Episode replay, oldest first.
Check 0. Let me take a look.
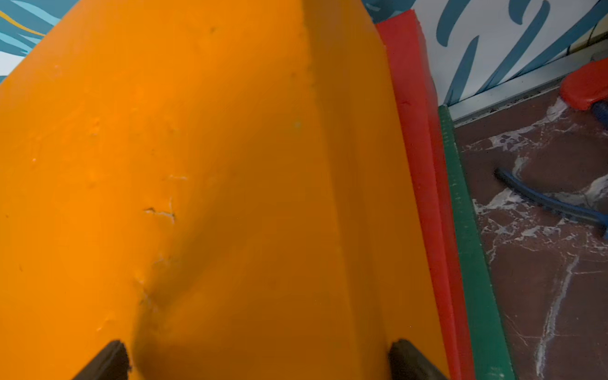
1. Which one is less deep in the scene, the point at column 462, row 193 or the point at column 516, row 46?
point at column 462, row 193
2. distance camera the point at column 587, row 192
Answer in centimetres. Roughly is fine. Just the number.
36
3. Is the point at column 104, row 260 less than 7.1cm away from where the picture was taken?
no
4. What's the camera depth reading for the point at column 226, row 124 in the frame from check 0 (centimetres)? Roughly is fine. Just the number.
9
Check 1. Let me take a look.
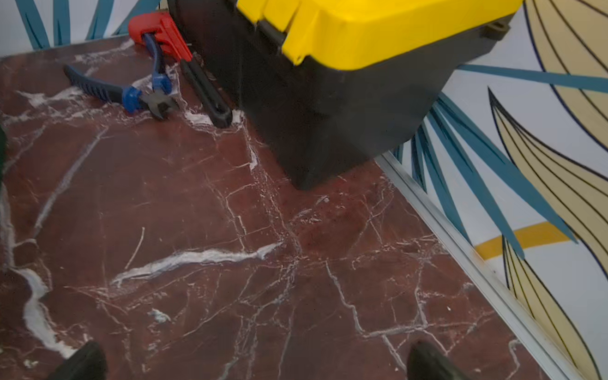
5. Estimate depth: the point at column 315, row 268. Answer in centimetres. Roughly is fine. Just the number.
25
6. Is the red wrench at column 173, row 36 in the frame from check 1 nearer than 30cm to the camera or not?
no
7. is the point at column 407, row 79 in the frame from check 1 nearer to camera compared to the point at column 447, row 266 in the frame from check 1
yes
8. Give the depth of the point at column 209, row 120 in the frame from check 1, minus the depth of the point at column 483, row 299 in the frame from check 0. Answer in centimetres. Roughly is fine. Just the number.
4
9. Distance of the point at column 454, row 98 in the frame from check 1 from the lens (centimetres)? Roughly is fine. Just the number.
31
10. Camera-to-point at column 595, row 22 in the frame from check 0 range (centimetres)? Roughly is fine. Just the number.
38
